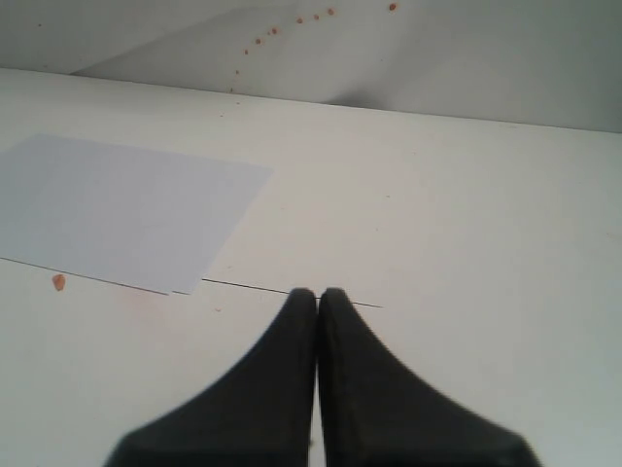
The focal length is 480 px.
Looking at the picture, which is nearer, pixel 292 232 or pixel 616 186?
pixel 292 232

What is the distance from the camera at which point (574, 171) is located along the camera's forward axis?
1.826 ft

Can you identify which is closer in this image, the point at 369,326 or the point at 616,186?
the point at 369,326

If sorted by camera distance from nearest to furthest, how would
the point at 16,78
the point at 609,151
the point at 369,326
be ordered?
1. the point at 369,326
2. the point at 609,151
3. the point at 16,78

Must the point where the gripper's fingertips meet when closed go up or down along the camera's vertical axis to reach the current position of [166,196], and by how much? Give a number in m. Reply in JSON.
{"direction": "up", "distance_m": 0.053}

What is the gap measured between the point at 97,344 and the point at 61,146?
0.33m

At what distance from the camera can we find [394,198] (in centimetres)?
49.8

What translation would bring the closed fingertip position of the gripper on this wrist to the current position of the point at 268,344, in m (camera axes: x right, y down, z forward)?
(-0.009, -0.010, -0.033)

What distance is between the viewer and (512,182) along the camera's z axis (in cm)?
53.3

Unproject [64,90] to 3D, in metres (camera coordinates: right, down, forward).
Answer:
(-0.368, -0.185, 0.725)

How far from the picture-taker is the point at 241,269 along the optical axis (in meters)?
0.40

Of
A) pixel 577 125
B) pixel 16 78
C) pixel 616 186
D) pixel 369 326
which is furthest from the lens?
pixel 16 78

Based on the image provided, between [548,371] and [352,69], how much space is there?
478 mm

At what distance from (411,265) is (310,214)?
113mm

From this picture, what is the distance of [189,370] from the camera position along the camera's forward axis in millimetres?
315

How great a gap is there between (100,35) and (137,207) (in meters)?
0.40

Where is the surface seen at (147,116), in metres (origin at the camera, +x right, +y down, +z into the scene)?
(-0.221, -0.134, 0.655)

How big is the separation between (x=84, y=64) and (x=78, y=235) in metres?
0.45

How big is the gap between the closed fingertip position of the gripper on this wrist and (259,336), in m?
0.23

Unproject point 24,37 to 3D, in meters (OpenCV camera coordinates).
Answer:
(-0.449, -0.279, 0.762)

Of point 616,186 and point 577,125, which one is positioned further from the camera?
point 577,125

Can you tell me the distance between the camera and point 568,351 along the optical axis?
1.111 feet

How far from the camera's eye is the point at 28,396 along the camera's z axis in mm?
296

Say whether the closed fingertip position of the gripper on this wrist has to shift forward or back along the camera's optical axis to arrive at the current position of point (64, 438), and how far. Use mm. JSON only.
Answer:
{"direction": "forward", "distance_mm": 155}

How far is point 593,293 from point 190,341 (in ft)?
1.04

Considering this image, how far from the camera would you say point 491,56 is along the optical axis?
24.60 inches

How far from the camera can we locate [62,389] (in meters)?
0.30
